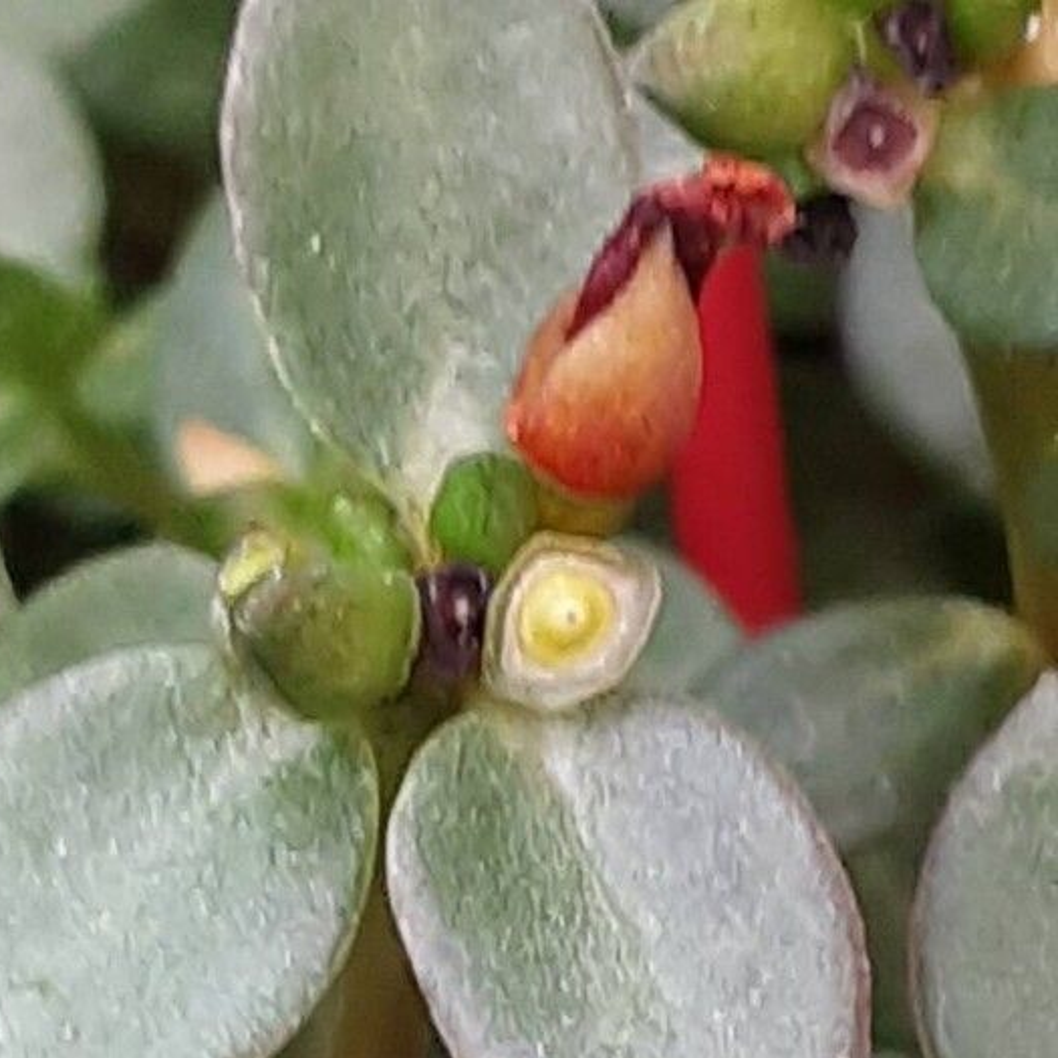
Prompt: How long does the orange flower bud seen at [635, 335] measure from end to end in millimeters?
Response: around 11 millimetres

Prompt: What gripper opening do I need for the blurred leaf seen at [879, 704] in millimeters?
Response: around 8 millimetres

Prompt: The fleshy green leaf seen at [633, 952] or the blurred leaf seen at [879, 704], farther from camera?
Response: the blurred leaf

